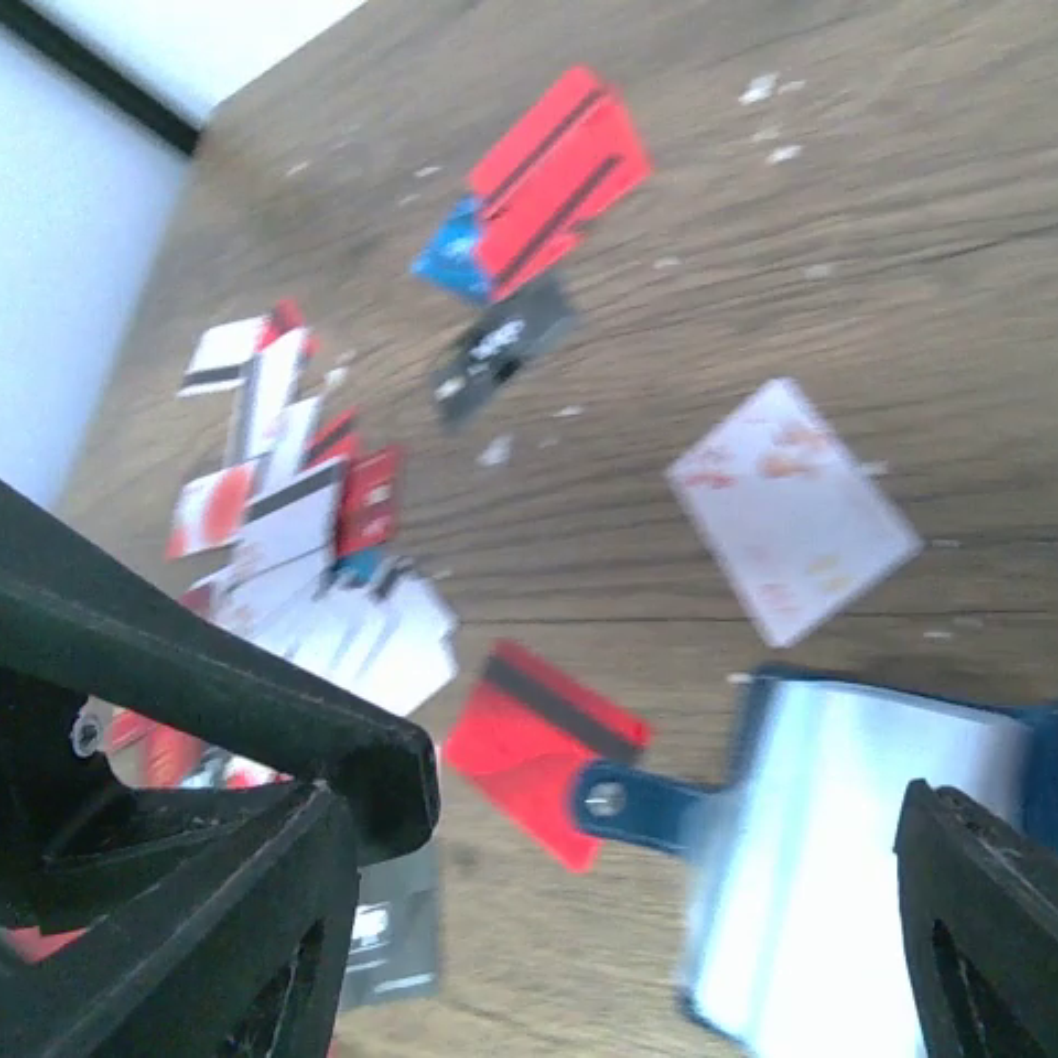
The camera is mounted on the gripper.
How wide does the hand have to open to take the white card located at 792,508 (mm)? 57 millimeters
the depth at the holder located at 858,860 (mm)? 213 millimeters
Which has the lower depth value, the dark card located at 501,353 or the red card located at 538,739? the red card
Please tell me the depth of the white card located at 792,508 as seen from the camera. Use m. 0.286 meters
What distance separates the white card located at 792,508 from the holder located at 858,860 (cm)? 11.5 centimeters
